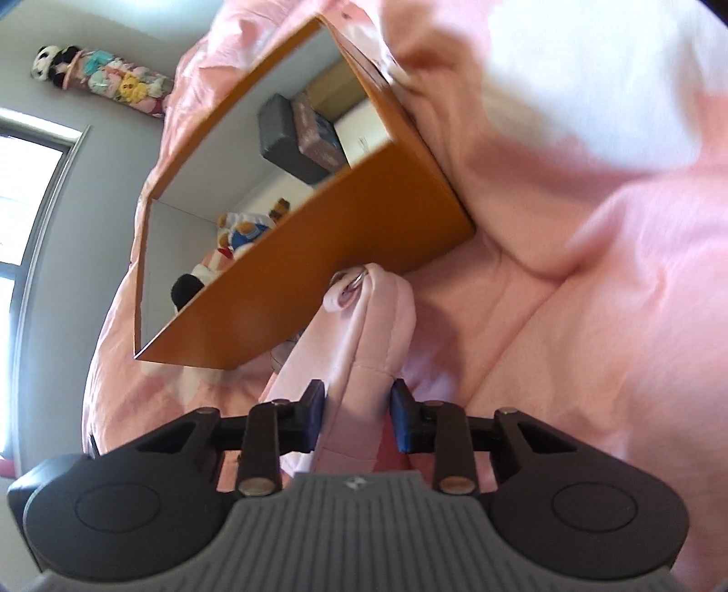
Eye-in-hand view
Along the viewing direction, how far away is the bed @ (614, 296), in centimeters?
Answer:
12.0 cm.
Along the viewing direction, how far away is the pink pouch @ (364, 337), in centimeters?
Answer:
13.8 cm.
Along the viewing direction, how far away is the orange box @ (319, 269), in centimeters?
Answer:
21.6 cm.
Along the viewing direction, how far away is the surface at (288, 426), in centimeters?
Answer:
9.3 cm.
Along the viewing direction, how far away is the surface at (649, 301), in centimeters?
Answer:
10.1 cm.
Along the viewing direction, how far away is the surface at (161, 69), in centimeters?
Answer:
150.4 cm.
